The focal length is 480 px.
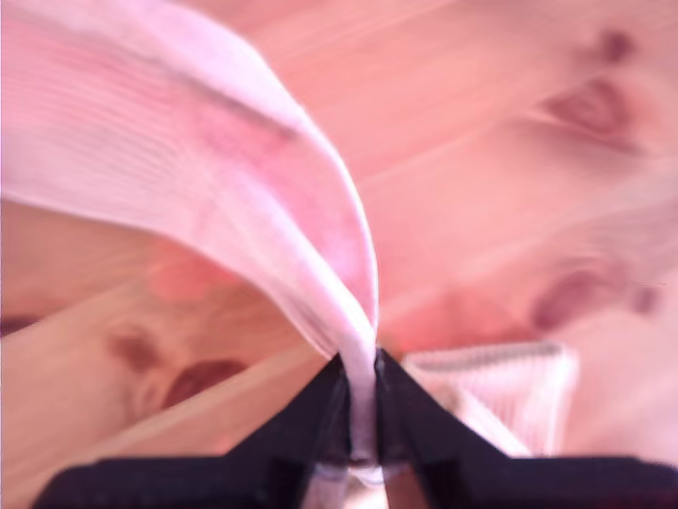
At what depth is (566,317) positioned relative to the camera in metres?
0.23

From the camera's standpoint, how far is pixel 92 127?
0.571 ft

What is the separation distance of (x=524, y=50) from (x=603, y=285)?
0.11 meters

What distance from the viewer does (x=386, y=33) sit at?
193 mm

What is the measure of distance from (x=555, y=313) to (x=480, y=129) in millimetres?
92

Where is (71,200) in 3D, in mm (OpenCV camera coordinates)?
(-101, -22, 176)

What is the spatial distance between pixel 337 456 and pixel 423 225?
0.12m

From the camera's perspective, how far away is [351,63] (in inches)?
7.56

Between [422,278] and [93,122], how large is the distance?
0.14 metres

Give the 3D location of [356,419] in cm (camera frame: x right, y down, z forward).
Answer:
(0.2, 3.8, 11.4)

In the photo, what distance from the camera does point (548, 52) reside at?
208 millimetres

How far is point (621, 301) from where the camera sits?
9.12 inches

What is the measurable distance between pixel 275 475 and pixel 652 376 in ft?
0.80

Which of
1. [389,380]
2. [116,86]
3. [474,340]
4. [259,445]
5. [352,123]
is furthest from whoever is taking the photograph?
[474,340]

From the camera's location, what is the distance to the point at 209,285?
0.631 ft

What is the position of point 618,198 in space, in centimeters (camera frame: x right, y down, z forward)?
(12.7, -2.9, 22.4)

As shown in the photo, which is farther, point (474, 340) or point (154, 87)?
point (474, 340)

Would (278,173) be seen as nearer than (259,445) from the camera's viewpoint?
No

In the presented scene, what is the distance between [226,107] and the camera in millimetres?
182

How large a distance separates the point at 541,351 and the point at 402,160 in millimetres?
103

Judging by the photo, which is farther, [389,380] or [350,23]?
[350,23]

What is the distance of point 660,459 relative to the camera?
248mm

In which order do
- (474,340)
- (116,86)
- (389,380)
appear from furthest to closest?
(474,340), (116,86), (389,380)
